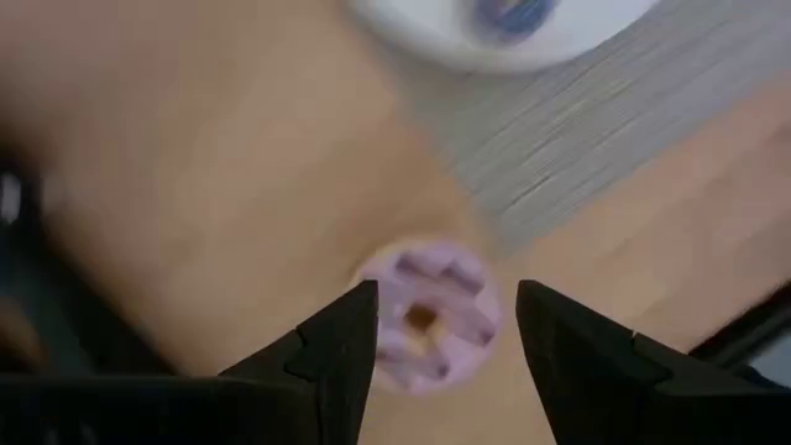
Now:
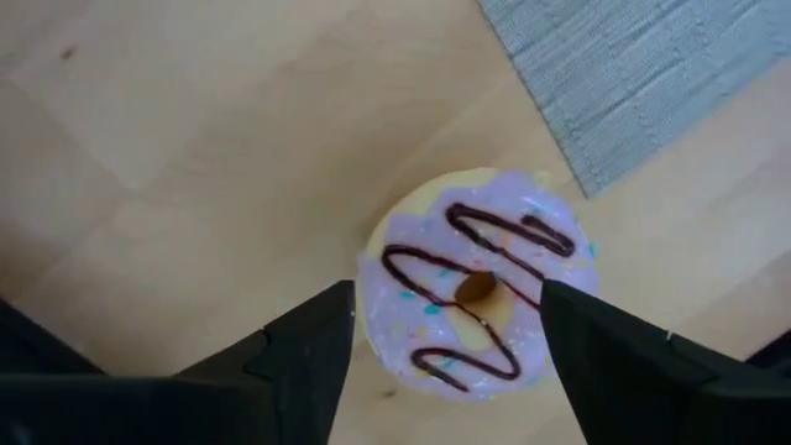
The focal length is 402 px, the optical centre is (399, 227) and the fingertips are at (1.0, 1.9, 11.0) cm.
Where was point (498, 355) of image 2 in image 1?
[434, 360]
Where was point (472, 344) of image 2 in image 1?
[415, 353]
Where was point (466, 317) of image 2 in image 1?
[412, 333]
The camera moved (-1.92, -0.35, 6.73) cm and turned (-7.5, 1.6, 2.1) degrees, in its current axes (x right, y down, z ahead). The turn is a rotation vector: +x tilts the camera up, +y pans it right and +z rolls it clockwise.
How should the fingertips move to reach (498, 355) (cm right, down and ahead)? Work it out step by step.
In image 1: (434, 360)
Lens distortion: small
Corrected for the turn = (434, 360) rotated by (7.5, -1.6, -2.1) degrees = (425, 302)
Disparity in x = 425 − 498 = -73 px
Pixels from centre = 425 − 399 = 26 px
Depth = (focal length × move right − pixels from centre × move ahead) ÷ disparity = (402 × (-1.92) − 26 × 6.73) ÷ (-73) = (-771.84 − 174.98) ÷ (-73) = -946.82 ÷ (-73) = 13.0 cm
Right of the camera = (x − centre x) × depth ÷ focal length = (498 − 399) × 13.0 ÷ 402 = 3.2 cm
Down from the camera = (y − centre y) × depth ÷ focal length = (355 − 227) × 13.0 ÷ 402 = 4.1 cm
Offset = (right, down, depth) − fingertips = (3.2, 4.1, 13.0) − (1.0, 1.9, 11.0) = (2.2, 2.2, 2.0) cm
Would closing now pinch that exact spot? no
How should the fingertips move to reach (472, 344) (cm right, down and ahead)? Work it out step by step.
In image 1: (415, 353)
Lens distortion: small
Corrected for the turn = (415, 353) rotated by (7.5, -1.6, -2.1) degrees = (407, 297)
Disparity in x = 407 − 472 = -65 px
Pixels from centre = 407 − 399 = 8 px
Depth = (focal length × move right − pixels from centre × move ahead) ÷ disparity = (402 × (-1.92) − 8 × 6.73) ÷ (-65) = (-771.84 − 53.84) ÷ (-65) = -825.68 ÷ (-65) = 12.7 cm
Right of the camera = (x − centre x) × depth ÷ focal length = (472 − 399) × 12.7 ÷ 402 = 2.3 cm
Down from the camera = (y − centre y) × depth ÷ focal length = (344 − 227) × 12.7 ÷ 402 = 3.7 cm
Offset = (right, down, depth) − fingertips = (2.3, 3.7, 12.7) − (1.0, 1.9, 11.0) = (1.3, 1.8, 1.7) cm
Would closing now pinch that exact spot? no
